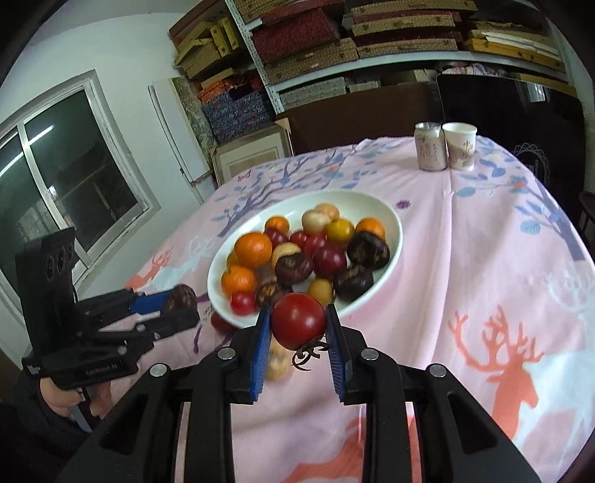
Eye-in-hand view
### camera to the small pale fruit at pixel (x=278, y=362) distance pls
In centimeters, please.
Approximately 17 centimeters

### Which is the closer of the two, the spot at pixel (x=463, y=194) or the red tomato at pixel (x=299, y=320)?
The red tomato at pixel (x=299, y=320)

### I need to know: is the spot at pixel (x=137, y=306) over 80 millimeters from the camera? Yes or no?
Yes

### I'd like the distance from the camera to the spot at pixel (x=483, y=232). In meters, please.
Approximately 0.22 meters

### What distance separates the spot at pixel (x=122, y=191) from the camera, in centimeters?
Approximately 111 centimeters

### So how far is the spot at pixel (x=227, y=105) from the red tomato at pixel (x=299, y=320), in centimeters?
Approximately 170 centimeters

